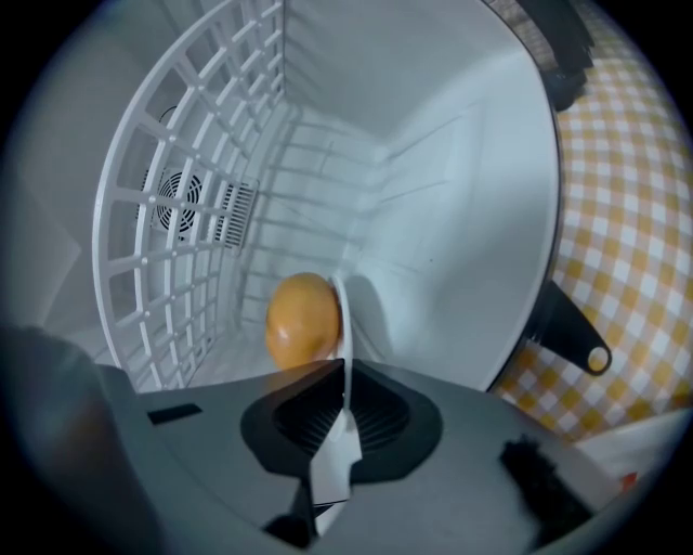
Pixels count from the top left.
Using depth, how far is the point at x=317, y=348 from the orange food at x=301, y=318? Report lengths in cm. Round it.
3 cm

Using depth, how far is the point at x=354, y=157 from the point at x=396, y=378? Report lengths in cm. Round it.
24 cm

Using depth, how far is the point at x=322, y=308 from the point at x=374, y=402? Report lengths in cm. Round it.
7 cm

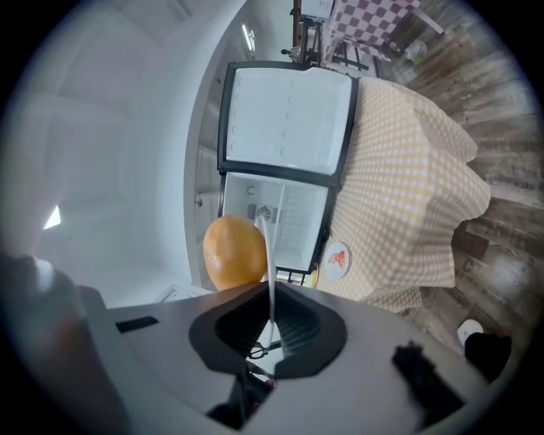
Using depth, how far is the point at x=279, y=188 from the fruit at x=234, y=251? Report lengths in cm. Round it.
62 cm

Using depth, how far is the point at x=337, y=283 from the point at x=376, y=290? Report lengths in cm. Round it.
18 cm

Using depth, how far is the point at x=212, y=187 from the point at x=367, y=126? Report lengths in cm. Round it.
412 cm

